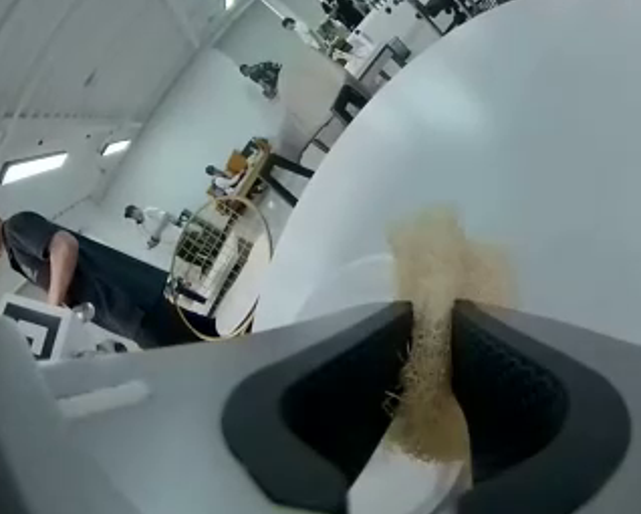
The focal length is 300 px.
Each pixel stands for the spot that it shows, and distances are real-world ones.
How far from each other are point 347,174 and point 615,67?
1.005 ft

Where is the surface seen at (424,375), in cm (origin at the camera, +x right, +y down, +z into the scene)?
(3.6, 4.7, 11.5)

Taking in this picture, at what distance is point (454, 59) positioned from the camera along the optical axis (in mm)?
252

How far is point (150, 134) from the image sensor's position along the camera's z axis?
4395mm

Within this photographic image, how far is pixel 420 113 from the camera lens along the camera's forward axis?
276mm

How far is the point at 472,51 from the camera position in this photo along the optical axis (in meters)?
0.226

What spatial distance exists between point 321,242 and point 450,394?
0.865 ft

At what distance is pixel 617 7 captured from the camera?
0.085 meters

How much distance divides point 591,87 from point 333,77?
0.870m

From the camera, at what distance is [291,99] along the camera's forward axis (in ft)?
3.374

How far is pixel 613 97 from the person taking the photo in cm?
9.4

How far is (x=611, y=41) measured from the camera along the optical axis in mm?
92

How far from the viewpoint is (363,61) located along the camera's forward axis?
1271 mm

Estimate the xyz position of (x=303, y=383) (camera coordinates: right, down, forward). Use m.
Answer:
(-0.005, 0.032, 0.083)

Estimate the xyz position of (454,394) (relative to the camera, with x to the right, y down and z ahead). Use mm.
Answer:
(46, 55, 111)
